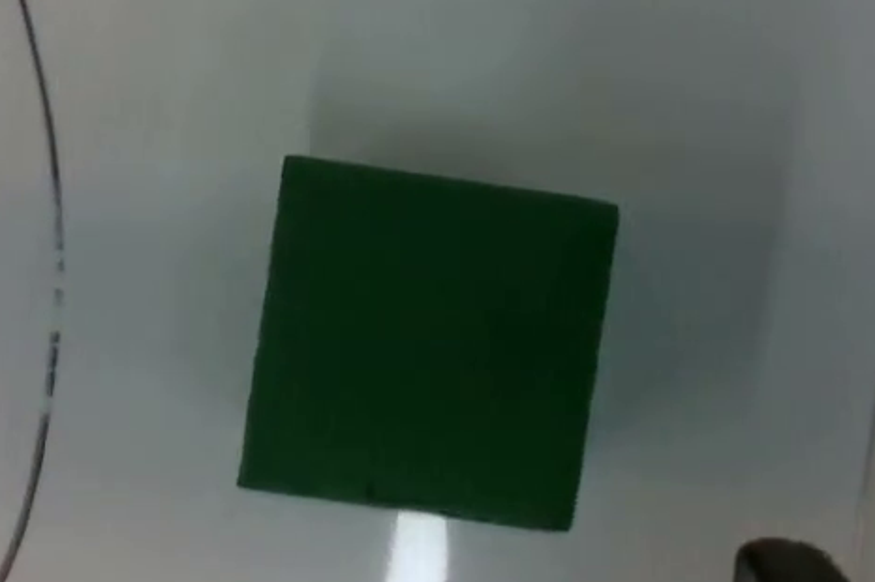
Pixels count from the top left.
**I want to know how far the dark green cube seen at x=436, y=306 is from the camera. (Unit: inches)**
~6.5 in

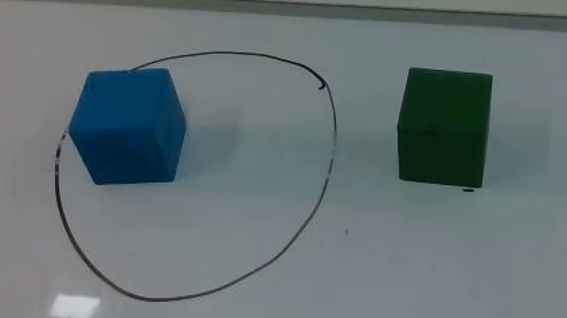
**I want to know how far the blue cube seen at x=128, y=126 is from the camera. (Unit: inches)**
~18.3 in

